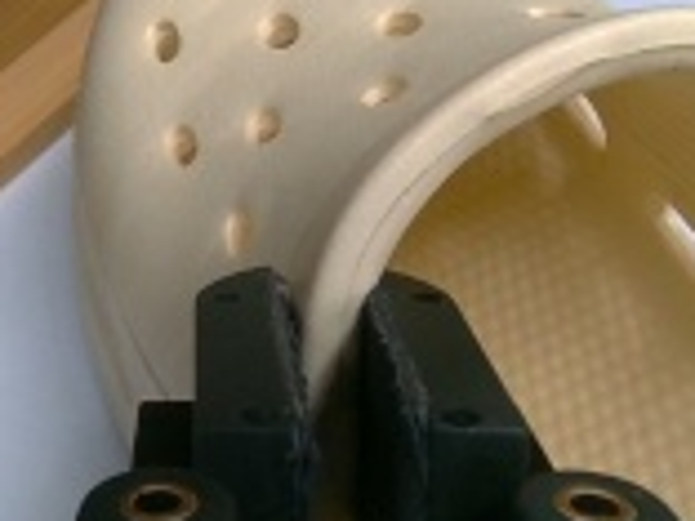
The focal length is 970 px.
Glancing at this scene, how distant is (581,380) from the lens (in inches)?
7.38

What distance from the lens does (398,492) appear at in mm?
81

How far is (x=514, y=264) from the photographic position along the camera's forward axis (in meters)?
0.197

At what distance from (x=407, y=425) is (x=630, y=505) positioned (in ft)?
0.057

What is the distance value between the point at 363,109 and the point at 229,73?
0.109ft

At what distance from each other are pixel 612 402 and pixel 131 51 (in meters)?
0.108

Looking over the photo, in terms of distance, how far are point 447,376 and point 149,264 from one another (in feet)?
0.257

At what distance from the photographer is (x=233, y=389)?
0.082 m

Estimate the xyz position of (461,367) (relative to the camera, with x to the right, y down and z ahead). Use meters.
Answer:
(0.010, 0.009, 0.085)

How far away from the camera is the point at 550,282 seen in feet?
0.635

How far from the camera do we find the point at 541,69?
102mm

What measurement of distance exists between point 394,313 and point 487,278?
10.5cm

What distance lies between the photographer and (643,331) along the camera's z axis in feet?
0.611

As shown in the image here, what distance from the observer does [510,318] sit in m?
0.194

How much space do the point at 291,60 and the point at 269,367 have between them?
0.081m

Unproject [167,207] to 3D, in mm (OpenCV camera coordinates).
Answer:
(-29, -9, 153)

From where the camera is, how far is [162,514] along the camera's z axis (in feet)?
0.226

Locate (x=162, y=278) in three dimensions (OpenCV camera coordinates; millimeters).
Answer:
(-29, 3, 148)
